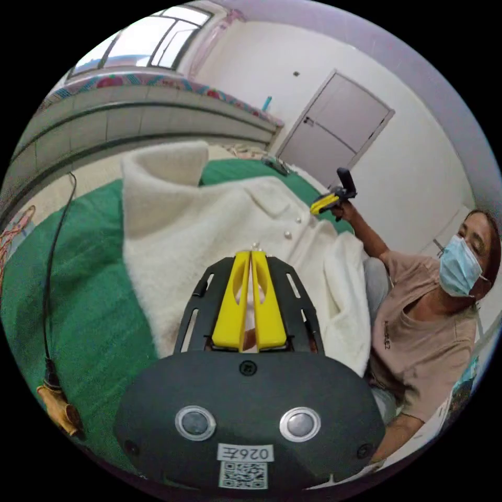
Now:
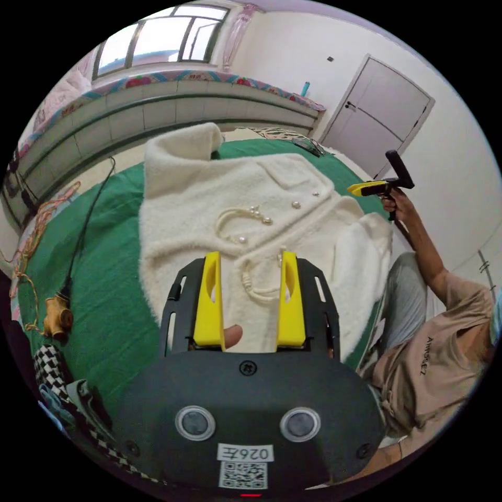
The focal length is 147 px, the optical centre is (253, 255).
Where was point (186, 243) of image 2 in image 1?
hidden
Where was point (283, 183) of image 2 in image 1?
[271, 211]
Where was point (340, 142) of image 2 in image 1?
[297, 157]
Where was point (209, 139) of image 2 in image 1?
[201, 162]
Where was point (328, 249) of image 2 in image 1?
[321, 275]
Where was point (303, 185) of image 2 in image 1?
[286, 212]
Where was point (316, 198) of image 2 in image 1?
[300, 225]
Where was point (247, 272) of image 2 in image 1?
hidden
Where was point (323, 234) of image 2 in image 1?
[314, 262]
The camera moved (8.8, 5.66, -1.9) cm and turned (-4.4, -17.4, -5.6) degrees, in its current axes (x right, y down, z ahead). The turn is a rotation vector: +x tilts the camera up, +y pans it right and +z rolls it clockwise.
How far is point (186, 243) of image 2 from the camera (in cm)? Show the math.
In image 1: hidden, so can't triangulate
Depth by eye: about 20.4 cm
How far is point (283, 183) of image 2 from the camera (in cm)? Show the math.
In image 1: (271, 211)
Lens distortion: too large to triangulate
Depth by eye: about 35.0 cm
